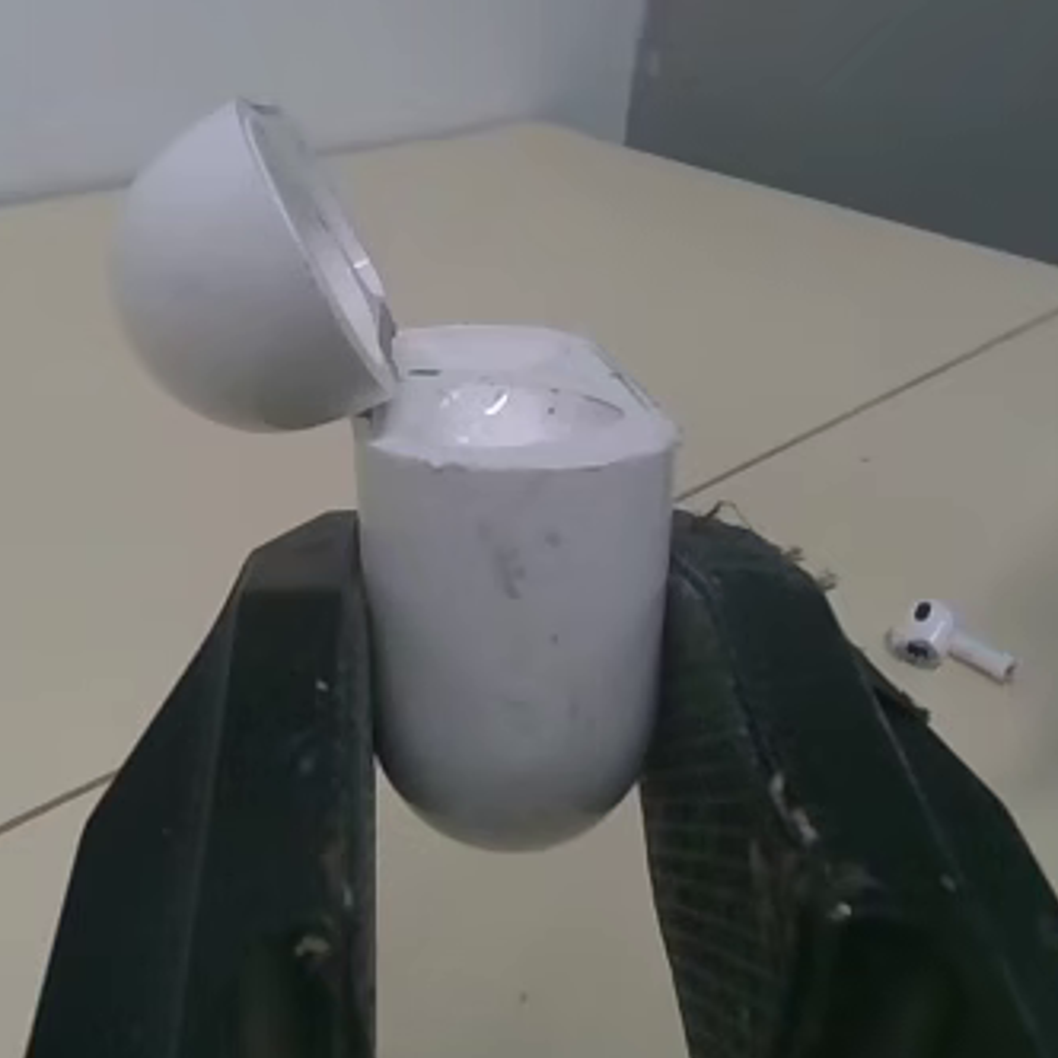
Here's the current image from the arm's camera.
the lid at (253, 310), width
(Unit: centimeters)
1.6 centimeters

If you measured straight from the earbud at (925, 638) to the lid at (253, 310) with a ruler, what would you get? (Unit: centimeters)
28.6 centimeters

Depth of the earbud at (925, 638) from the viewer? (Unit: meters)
0.316 meters

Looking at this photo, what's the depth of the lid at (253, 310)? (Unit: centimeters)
7.4 centimeters

